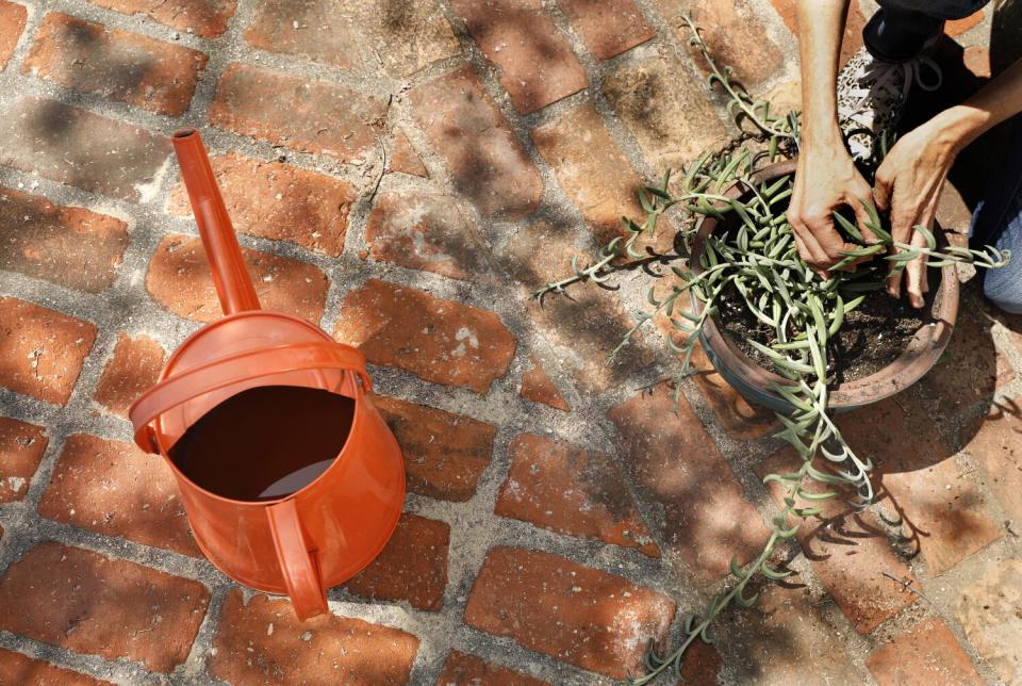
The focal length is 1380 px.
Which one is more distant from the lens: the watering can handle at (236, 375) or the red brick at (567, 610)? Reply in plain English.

The red brick is more distant.

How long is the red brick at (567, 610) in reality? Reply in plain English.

I'd guess 0.20 m.

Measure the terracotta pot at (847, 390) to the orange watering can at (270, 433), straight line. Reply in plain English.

0.56 m or so.

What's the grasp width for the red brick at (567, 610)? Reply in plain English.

About 0.10 m.

